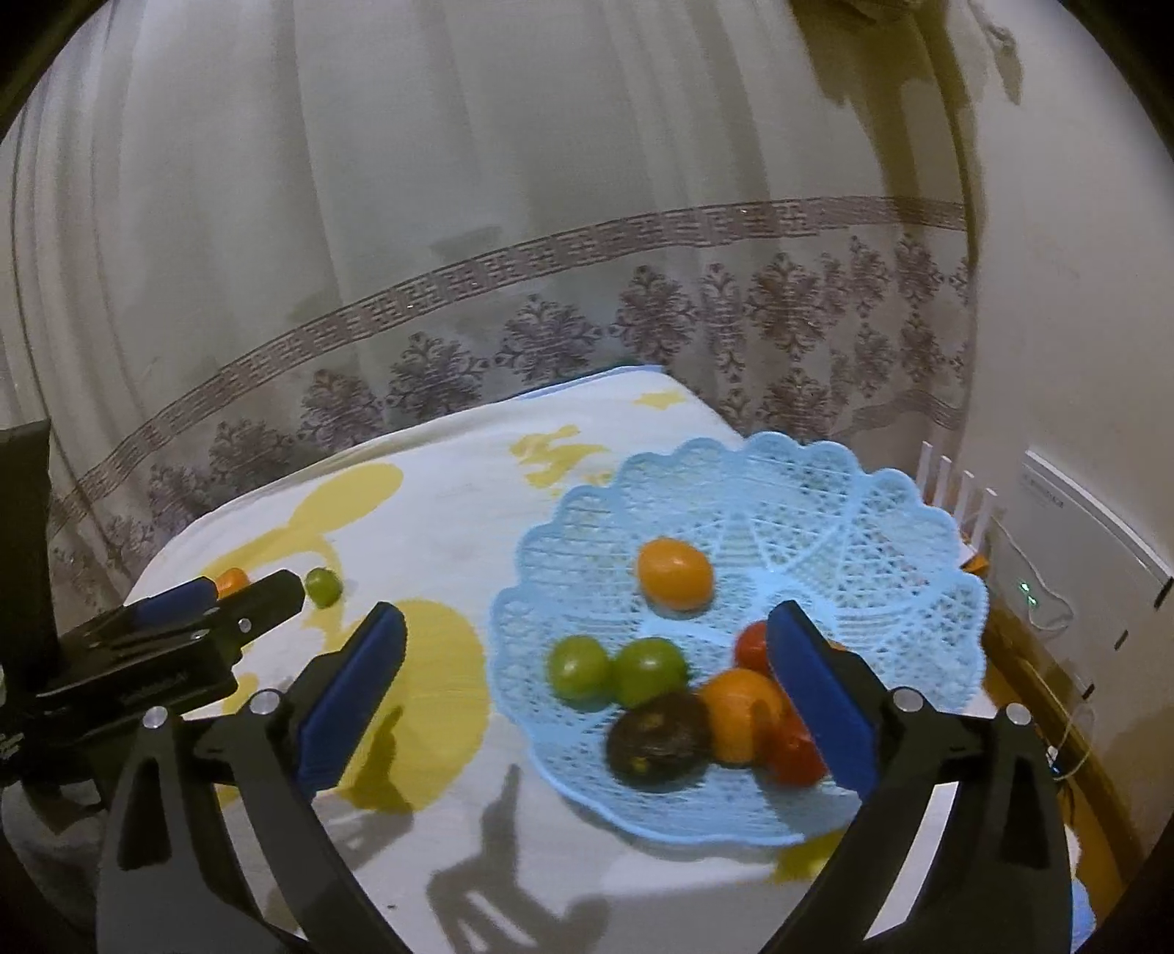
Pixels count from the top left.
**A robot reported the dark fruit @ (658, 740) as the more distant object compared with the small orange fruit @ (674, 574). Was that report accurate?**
no

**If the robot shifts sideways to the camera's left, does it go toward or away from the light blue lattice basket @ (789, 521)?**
away from

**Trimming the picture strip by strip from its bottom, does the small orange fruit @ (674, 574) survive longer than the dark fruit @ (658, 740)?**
yes

